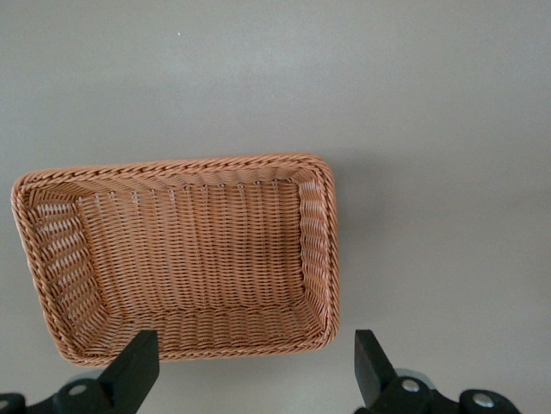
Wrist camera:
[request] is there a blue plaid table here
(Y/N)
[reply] N
[request] Where in the image can you see the brown wicker basket?
[reply] (185, 260)
[request] Where in the image can you see the plain table?
[reply] (413, 103)
[request] What distance is the point at (314, 198) from the camera at? Answer in centimetres. Leave out the unit.
[reply] 38.0
